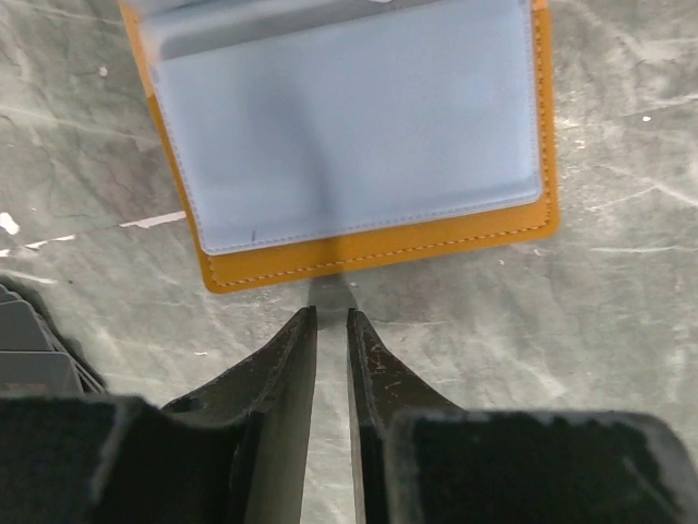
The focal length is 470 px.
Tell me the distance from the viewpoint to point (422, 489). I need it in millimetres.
30 millimetres, roughly.
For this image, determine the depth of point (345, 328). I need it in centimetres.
I'd say 15.5 centimetres.
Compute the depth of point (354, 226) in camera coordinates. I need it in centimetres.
It's roughly 12.9 centimetres from the lens.
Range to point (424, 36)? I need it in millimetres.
That's 112 millimetres.
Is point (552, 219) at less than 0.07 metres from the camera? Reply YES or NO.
NO.
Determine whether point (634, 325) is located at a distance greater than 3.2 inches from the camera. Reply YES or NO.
YES.
